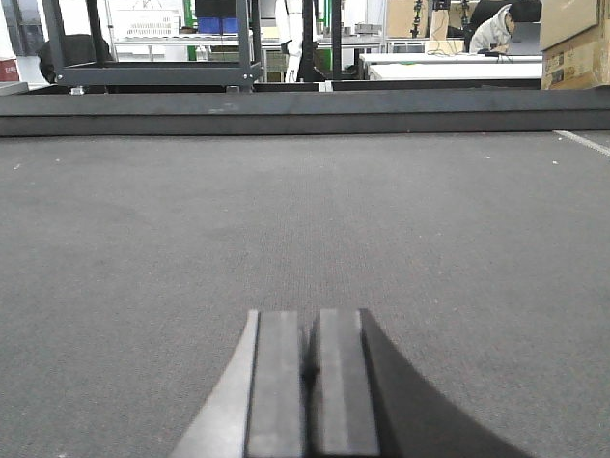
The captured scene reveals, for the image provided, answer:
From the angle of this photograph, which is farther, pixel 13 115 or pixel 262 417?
pixel 13 115

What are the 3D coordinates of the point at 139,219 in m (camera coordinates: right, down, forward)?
(-0.200, -0.011, 0.577)

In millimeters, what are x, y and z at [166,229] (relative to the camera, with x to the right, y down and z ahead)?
(-160, 0, 551)

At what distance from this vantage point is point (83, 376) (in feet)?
1.087

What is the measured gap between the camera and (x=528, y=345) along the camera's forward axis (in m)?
0.340

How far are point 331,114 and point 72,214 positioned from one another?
1.730ft

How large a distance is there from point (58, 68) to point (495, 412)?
169.1cm

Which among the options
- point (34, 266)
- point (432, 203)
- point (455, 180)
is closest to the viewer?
point (34, 266)

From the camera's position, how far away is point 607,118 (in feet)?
2.953

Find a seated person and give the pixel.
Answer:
(498,25)

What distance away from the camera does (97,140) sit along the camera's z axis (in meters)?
0.942

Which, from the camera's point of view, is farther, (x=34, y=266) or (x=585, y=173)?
(x=585, y=173)

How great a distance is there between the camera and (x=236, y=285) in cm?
43.5

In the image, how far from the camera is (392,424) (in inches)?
2.90

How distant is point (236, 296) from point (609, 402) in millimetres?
278

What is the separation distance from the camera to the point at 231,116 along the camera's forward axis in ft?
3.090

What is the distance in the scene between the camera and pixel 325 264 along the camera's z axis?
18.43 inches

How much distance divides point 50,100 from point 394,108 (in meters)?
0.683
